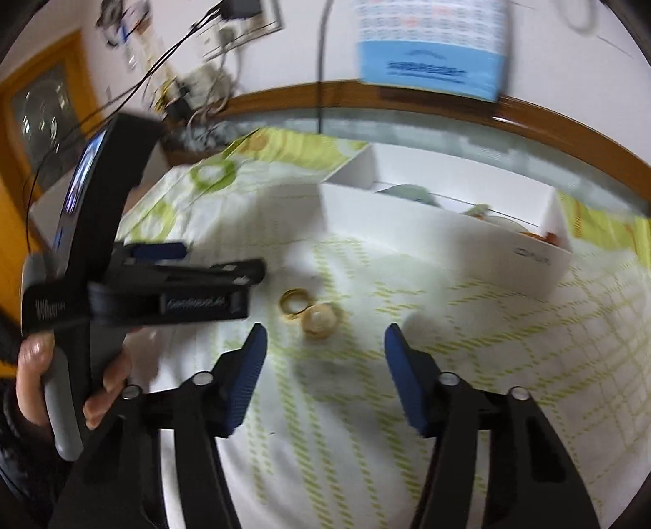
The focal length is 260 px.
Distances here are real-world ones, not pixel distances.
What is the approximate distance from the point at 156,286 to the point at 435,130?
337 millimetres

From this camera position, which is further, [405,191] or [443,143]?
[443,143]

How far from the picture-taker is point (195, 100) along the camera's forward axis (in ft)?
1.45

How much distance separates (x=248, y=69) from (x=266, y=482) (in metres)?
0.57

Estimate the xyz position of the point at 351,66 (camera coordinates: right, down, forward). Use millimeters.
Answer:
(37, -279, 280)

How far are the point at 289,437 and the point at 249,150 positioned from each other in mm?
371

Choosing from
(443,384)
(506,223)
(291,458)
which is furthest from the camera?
(506,223)

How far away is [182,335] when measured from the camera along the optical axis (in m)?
0.16

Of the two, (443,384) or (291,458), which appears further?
(291,458)

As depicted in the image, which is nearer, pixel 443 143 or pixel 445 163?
pixel 445 163

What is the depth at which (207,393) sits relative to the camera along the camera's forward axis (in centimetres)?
6.7

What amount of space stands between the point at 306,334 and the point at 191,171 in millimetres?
270

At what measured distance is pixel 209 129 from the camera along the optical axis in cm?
44.3

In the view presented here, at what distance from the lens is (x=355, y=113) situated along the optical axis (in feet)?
1.08

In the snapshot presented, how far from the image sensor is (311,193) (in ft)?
0.83

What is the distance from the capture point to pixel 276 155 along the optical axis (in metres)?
0.33

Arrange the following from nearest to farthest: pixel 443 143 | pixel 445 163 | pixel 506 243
pixel 506 243 → pixel 445 163 → pixel 443 143

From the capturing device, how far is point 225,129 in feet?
1.55

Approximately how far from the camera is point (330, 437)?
4.07 inches

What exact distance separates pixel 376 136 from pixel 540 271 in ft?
0.96

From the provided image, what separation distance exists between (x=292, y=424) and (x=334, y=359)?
1.67 inches

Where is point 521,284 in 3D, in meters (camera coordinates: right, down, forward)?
(0.129, 0.013, 0.133)

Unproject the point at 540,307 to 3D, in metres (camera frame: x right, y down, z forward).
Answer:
(0.145, 0.028, 0.126)
